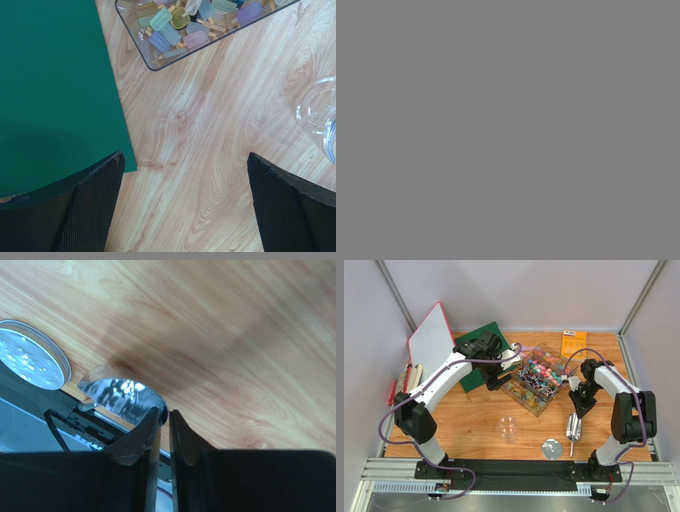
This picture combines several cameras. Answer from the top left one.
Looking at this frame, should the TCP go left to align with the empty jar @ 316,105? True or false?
false
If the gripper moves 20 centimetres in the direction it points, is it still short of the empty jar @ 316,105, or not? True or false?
false
